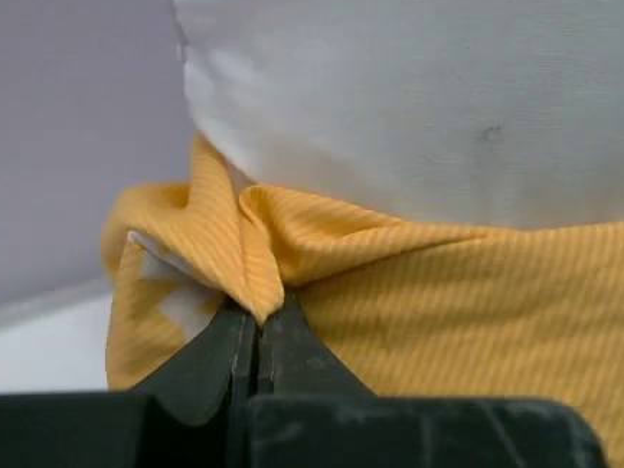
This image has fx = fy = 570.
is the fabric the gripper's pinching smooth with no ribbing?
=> no, the fabric it's pinching has a ribbed texture.
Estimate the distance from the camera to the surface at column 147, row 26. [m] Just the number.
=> 0.627
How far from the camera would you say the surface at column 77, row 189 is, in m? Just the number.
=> 0.707
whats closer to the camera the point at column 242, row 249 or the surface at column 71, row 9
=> point at column 242, row 249
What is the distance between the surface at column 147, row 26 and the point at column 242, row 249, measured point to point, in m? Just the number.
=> 0.584
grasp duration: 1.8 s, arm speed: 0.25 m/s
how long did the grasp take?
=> the grasp took 1.8 s.
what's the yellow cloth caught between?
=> the tips of the gripper fingers
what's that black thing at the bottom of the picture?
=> it's the gripper, with its dark fingers closed together.
